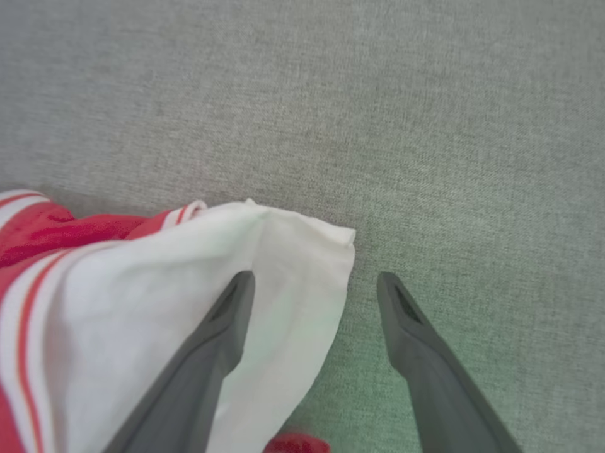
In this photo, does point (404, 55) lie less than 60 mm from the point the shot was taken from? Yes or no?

no

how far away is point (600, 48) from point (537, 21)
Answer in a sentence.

Measured in 3D, the distance from point (537, 21) to point (600, 48) is 30 mm.

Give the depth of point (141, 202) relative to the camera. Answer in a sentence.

In this image, the depth of point (141, 202) is roughly 133 mm.

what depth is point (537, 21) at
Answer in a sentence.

Point (537, 21) appears at a camera distance of 141 mm.

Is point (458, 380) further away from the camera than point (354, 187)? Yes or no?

no

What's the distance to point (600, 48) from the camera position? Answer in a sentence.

Point (600, 48) has a depth from the camera of 136 mm.

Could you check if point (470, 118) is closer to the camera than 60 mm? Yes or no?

no

